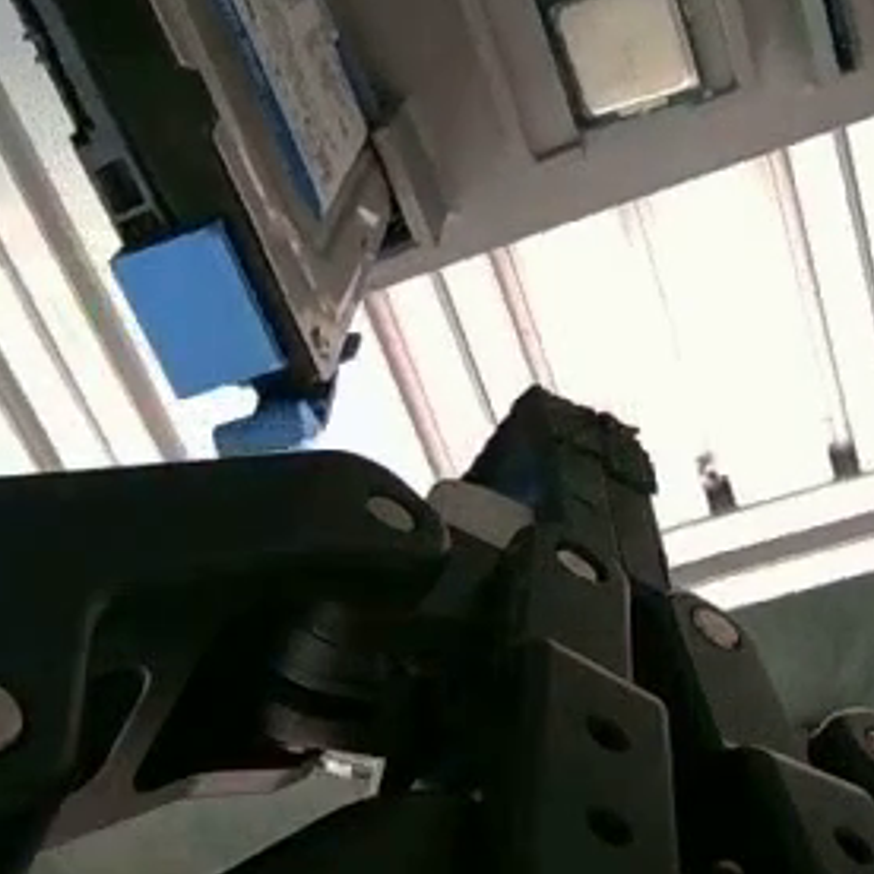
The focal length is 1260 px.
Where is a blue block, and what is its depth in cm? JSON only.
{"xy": [197, 311], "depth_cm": 20.7}
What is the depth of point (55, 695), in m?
0.077
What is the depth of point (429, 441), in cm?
39.6
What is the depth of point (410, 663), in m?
0.112
